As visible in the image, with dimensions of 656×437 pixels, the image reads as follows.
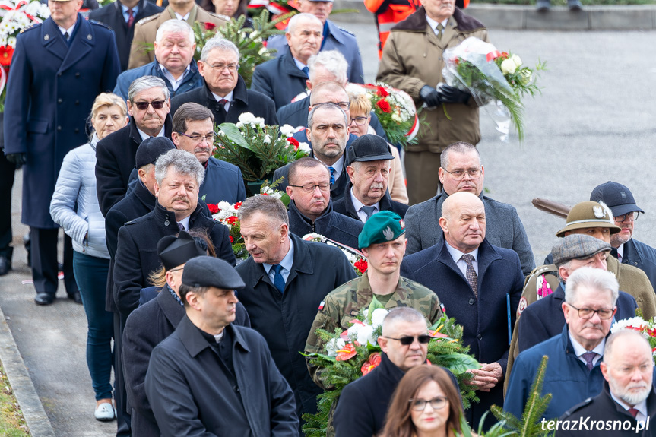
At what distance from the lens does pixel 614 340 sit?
32.6 feet

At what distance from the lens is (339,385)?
11.0 metres

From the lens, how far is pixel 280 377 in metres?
10.7

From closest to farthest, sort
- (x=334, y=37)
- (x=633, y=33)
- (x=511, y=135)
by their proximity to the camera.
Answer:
(x=334, y=37) → (x=511, y=135) → (x=633, y=33)

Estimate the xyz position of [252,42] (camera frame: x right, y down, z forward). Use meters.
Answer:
(-0.75, -1.76, 20.50)

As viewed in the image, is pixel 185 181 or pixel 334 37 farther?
pixel 334 37

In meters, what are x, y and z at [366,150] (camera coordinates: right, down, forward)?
(0.28, -0.49, 14.95)

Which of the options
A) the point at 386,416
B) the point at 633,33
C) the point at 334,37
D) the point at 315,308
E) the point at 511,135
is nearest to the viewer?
the point at 386,416

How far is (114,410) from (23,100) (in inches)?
194

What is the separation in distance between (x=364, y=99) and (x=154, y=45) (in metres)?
2.57

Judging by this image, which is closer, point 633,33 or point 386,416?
point 386,416

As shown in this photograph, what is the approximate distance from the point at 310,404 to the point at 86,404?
12.5 ft

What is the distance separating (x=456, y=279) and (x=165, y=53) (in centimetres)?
590

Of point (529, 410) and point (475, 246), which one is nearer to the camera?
point (529, 410)

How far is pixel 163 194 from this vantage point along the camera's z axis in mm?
13273

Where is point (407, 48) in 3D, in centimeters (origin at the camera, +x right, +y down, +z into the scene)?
(79, -171, 2069)

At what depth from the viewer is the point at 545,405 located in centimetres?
1015

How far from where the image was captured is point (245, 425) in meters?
10.2

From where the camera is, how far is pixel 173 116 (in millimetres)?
15781

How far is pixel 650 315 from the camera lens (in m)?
12.3

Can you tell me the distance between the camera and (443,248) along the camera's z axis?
43.2 feet

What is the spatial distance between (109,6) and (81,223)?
6.90 m

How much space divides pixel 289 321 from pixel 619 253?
7.73 ft
